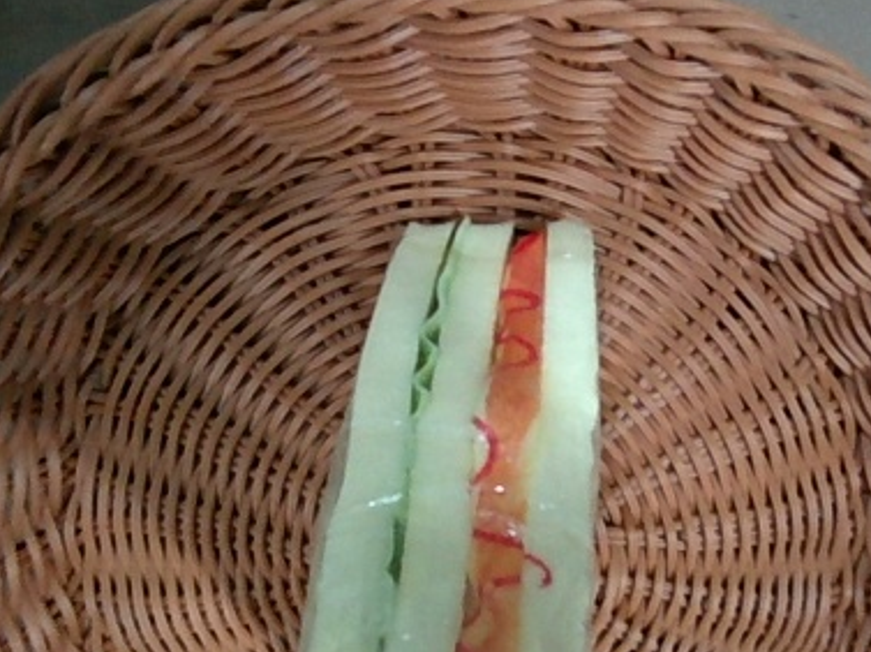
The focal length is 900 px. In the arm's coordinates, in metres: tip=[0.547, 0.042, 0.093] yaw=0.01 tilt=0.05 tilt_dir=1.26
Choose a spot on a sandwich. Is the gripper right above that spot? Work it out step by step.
Sandwich: pixel (472, 542)
Spot straight below the gripper: (468, 608)
Gap right in the image ≈ 0.001 m
Gap up in the image ≈ 0.011 m
Image right, in the arm's axes = (cos(yaw), sin(yaw)) = (cos(0.01), sin(0.01)) = (1.000, 0.010)
Image up, in the arm's axes = (-sin(yaw), cos(yaw)) = (-0.010, 1.000)
Move = gap right × image right + gap up × image up = 0.001 × (1.000, 0.010) + 0.011 × (-0.010, 1.000) = (0.001, 0.011) m
Goal = tip + move = (0.547, 0.042) + (0.001, 0.011) = (0.548, 0.053) m
Distance to move = √(0.001² + 0.011²) = 0.011 m
Lined up (within 0.02 m)? 0.011 < 0.02, so yes
